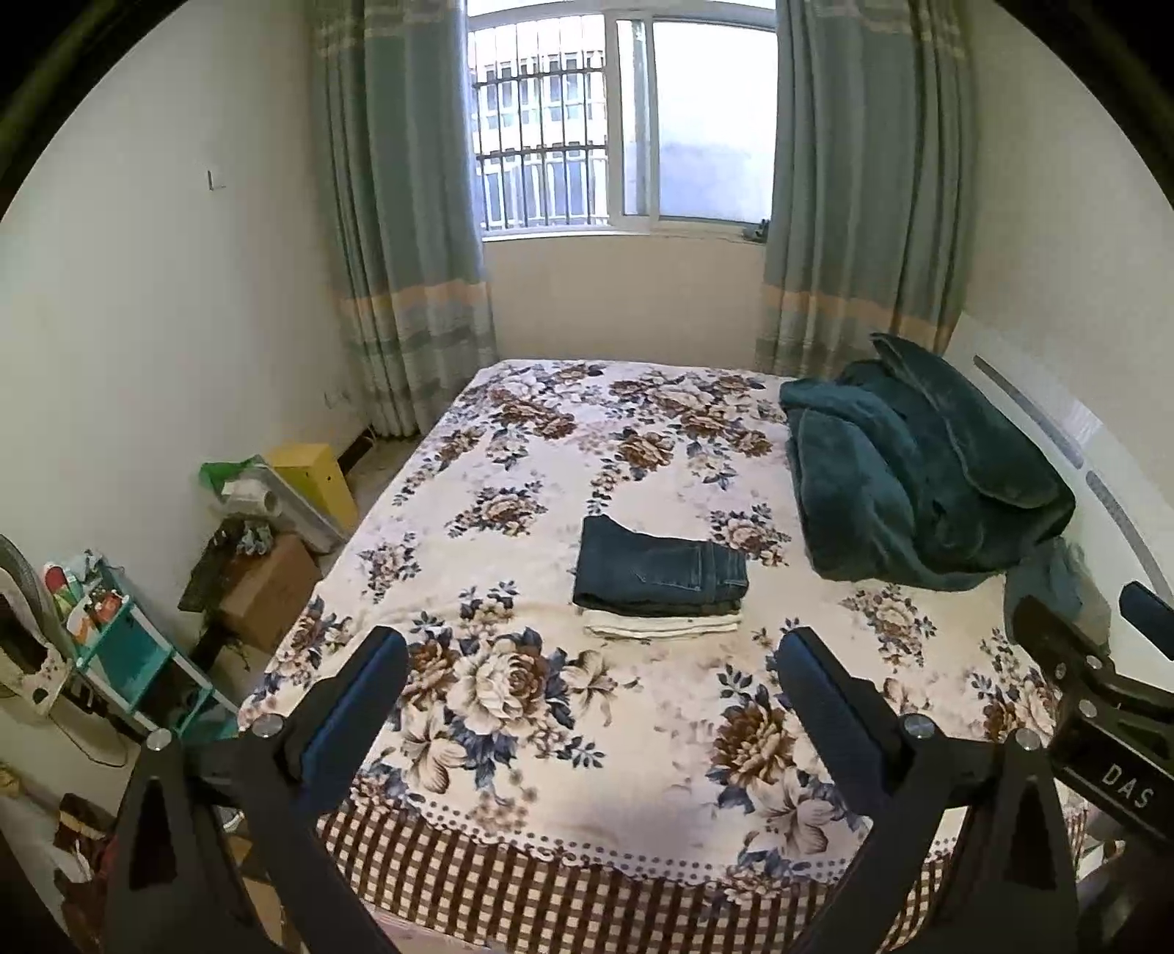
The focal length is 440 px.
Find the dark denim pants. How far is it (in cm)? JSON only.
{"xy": [659, 573], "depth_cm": 76.9}
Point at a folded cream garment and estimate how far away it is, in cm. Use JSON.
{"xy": [661, 626], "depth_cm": 73.5}
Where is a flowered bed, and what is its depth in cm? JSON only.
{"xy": [529, 705], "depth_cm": 64.1}
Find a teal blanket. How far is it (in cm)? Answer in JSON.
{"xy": [918, 470], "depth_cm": 80.4}
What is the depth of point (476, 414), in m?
1.386
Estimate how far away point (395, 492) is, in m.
1.110
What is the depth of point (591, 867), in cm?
43.4
